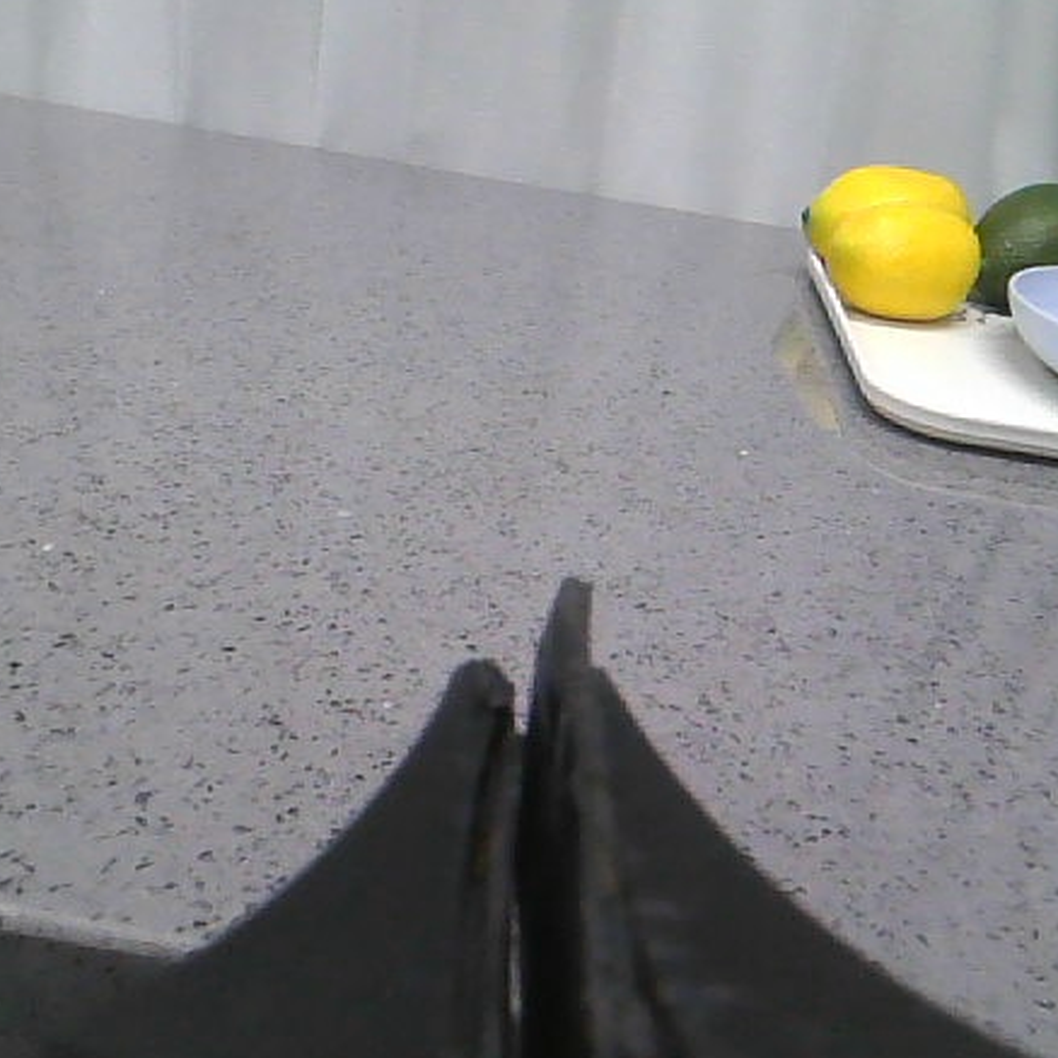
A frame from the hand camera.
Input: Does the lemon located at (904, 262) come in wider than 10 centimeters?
1) Yes 2) No
Output: 2
Input: Would the lemon need to be nudged right or left to be horizontally centred in the image?
1) left 2) right
Output: 1
Input: Hey, how would you shift the tray located at (957, 378) so it ends up where the lemon located at (904, 262) is? Use the camera's left/right, up/down and forward/back.
1) 1.2 centimeters left, then 5.6 centimeters up, then 3.5 centimeters forward 2) 1.2 centimeters left, then 5.6 centimeters down, then 3.5 centimeters forward
Output: 1
